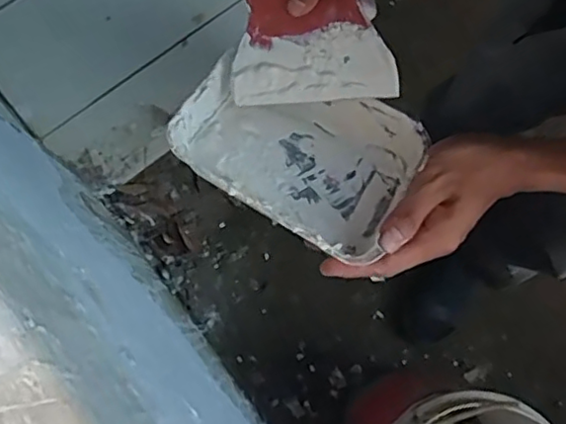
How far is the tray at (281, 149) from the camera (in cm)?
45.3
